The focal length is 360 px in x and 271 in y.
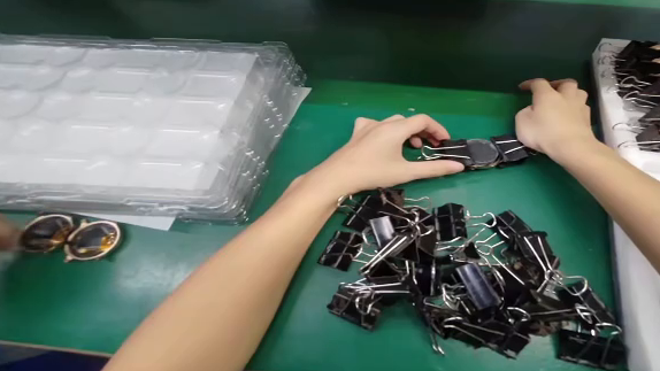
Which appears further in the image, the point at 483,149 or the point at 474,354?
the point at 483,149

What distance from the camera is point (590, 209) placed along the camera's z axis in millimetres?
320

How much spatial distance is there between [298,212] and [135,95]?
0.25m

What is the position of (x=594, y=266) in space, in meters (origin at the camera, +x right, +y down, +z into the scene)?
(0.235, 0.097, 0.297)

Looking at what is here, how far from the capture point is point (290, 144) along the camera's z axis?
41.2 cm

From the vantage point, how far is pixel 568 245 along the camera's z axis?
0.31 m

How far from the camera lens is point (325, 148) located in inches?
15.84

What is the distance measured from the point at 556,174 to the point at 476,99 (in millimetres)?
161

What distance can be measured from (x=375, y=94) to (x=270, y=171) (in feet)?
0.58

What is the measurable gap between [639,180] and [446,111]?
234 mm

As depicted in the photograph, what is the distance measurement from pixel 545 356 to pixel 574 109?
291mm

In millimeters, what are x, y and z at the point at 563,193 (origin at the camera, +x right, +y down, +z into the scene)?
(236, 12, 332)

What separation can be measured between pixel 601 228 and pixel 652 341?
123 millimetres

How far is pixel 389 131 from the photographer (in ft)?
1.03

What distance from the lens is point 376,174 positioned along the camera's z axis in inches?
12.66

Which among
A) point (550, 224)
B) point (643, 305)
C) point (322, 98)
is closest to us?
point (643, 305)

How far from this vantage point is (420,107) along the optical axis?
1.377ft

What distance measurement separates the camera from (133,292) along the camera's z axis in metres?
0.37

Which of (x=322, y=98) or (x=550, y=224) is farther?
(x=322, y=98)

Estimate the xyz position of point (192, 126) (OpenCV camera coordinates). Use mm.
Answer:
(-128, -77, 374)

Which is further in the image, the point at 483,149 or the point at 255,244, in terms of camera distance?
the point at 483,149

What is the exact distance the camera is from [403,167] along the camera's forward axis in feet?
1.08

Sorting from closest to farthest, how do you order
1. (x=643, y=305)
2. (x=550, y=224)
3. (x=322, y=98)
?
1. (x=643, y=305)
2. (x=550, y=224)
3. (x=322, y=98)
